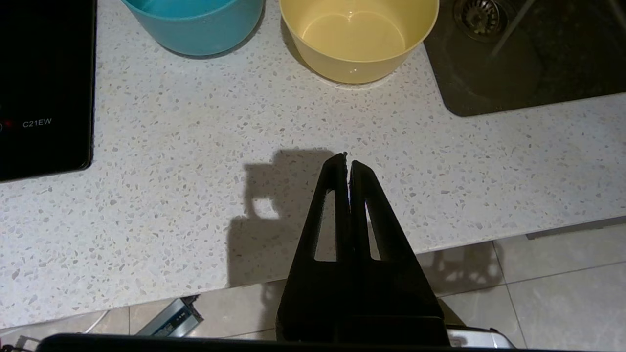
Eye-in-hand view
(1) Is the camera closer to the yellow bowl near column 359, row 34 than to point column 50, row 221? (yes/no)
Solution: No
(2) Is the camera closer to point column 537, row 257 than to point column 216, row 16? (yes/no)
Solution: No
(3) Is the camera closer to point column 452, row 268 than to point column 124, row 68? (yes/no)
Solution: No
